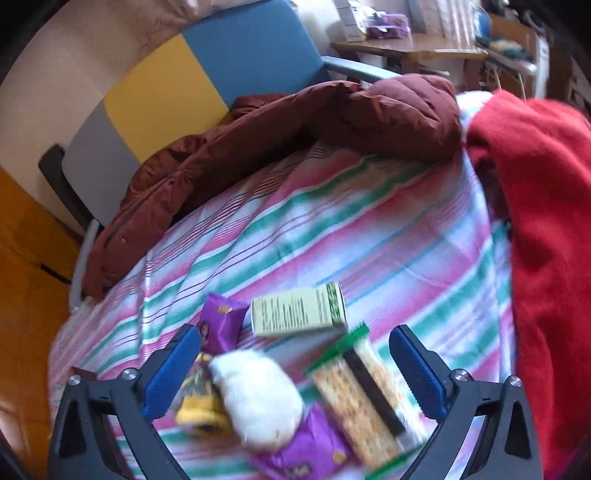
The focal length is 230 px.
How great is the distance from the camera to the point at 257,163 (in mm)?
301

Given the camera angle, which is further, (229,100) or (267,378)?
(229,100)

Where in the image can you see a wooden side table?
(406, 51)

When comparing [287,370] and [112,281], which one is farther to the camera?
[112,281]

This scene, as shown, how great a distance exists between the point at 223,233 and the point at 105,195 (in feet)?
2.732

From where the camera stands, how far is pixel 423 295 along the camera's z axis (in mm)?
164

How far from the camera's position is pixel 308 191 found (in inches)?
9.91

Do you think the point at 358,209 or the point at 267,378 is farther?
the point at 358,209

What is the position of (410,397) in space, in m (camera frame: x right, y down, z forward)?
(0.087, 0.103, 0.131)

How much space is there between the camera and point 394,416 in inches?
4.45

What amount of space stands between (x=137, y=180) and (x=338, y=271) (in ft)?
1.337

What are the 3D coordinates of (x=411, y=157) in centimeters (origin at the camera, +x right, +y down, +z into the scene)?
(13.2, -11.4, 21.3)

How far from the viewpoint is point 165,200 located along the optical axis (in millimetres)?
289

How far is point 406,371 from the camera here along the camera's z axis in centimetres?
8.4

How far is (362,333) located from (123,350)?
1.082 feet

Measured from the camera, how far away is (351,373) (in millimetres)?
140

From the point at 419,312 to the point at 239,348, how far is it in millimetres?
161

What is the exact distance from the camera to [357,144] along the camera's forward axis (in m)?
0.243
